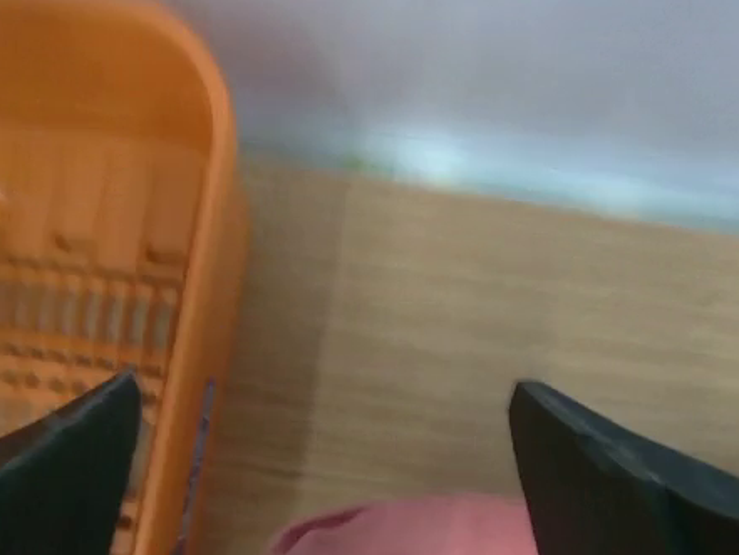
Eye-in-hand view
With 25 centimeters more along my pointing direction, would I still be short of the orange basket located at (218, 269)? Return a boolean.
false

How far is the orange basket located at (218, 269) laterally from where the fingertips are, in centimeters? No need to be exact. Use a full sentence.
With respect to the gripper tips, the lateral displacement of the orange basket located at (218, 269) is 5 centimeters to the left.

